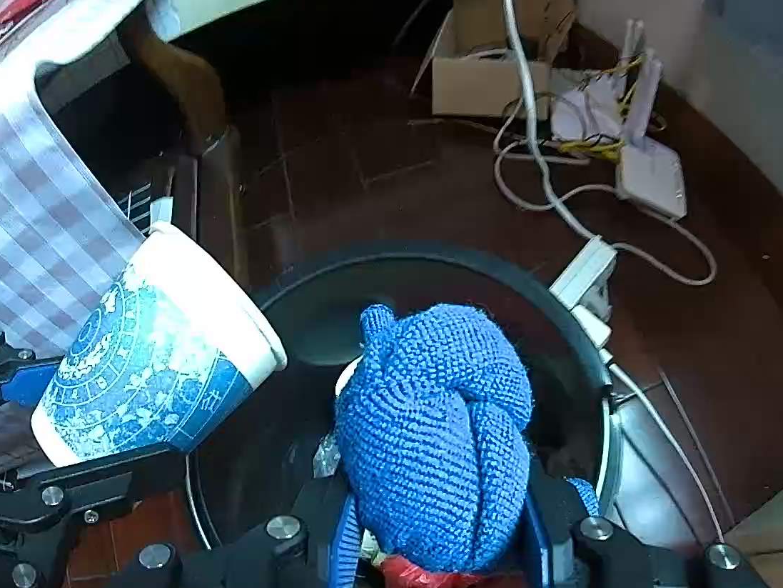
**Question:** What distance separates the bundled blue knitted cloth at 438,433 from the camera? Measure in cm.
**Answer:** The bundled blue knitted cloth at 438,433 sits about 8.3 cm away.

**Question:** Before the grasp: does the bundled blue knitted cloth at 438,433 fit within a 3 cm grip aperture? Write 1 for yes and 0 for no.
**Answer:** 0

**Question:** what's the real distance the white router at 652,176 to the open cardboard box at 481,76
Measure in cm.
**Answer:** About 31.1 cm.

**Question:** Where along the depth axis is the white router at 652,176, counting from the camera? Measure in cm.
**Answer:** Depth: 56.0 cm.

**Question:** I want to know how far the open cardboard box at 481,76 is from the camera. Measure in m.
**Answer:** Roughly 0.620 m from the viewpoint.

